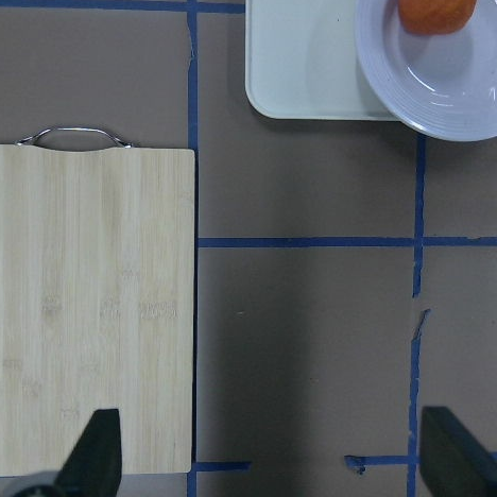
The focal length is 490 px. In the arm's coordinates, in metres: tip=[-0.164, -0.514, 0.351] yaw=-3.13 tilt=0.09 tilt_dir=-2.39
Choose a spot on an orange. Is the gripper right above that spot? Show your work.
Orange: pixel (431, 11)
Where the gripper would land: (218, 282)
Offset right in the image: about 0.197 m
Offset up in the image: about 0.258 m
Image right, in the arm's axes = (cos(yaw), sin(yaw)) = (cos(-3.13), sin(-3.13)) = (-1.000, -0.012)
Image up, in the arm's axes = (-sin(yaw), cos(yaw)) = (0.012, -1.000)
Move = offset right * image right + offset up * image up = 0.197 * (-1.000, -0.012) + 0.258 * (0.012, -1.000) = (-0.194, -0.260) m
Goal = tip + move = (-0.164, -0.514) + (-0.194, -0.260) = (-0.358, -0.774) m
Length of the move = sqrt((-0.194)^2 + (-0.260)^2) = 0.324 m
Lined up (within 0.02 m)? 0.324 >= 0.02, so no
